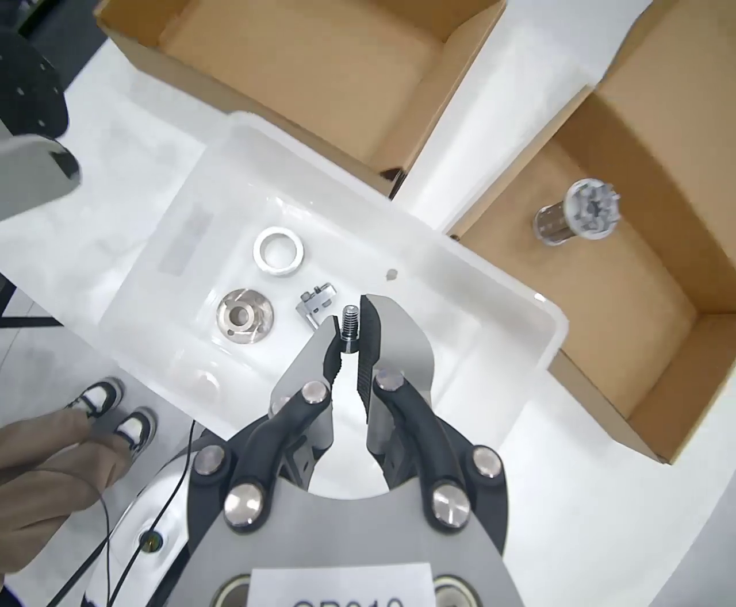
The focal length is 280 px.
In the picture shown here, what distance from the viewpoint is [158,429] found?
752mm

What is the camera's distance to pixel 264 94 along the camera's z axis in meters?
0.291

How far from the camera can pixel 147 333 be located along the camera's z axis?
230 mm

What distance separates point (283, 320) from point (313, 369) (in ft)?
0.672

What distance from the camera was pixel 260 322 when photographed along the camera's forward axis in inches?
10.71

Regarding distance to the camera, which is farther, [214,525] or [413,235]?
[413,235]

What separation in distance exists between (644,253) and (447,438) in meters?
0.397

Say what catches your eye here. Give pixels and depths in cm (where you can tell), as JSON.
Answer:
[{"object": "flanged disc", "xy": [244, 314], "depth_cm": 27.3}, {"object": "small bracket", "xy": [314, 302], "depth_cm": 26.9}, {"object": "metal ring", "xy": [278, 250]}, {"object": "white tray", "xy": [518, 323], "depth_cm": 23.3}, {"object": "small threaded bolt", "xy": [348, 335], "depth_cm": 11.1}]

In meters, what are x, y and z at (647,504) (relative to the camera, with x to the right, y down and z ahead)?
(0.349, 0.251, 0.302)

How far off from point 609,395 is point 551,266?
16.3cm

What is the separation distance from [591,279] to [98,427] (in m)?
1.099

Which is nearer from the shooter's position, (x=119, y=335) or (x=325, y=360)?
(x=325, y=360)

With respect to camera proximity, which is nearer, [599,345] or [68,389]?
[599,345]

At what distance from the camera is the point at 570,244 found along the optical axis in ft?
0.990

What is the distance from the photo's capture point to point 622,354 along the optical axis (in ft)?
0.993

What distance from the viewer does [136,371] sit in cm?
19.2

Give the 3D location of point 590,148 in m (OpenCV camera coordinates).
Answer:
(0.237, -0.158, 0.272)

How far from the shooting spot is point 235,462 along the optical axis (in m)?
0.070
